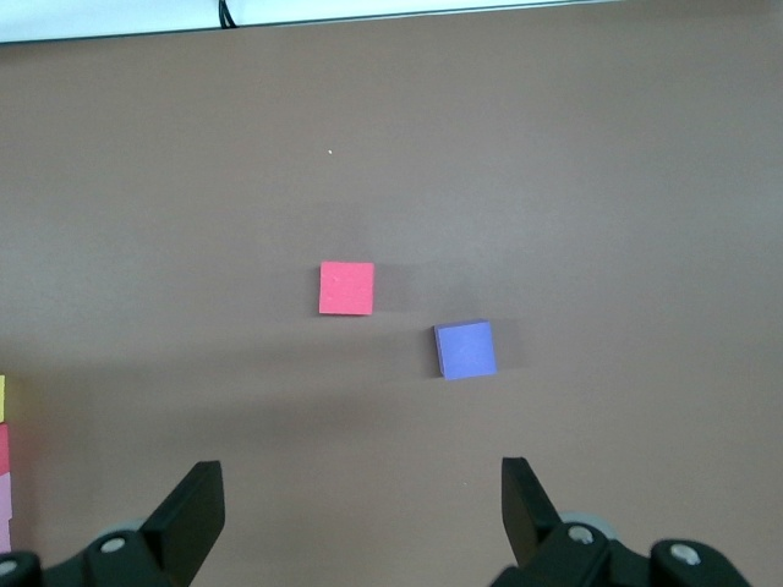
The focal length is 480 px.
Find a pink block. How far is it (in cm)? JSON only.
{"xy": [346, 281], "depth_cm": 53.7}
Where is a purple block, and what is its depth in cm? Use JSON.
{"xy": [466, 351], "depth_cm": 53.8}
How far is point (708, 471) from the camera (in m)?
0.601
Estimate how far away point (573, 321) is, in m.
0.597
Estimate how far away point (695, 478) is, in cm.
60.1
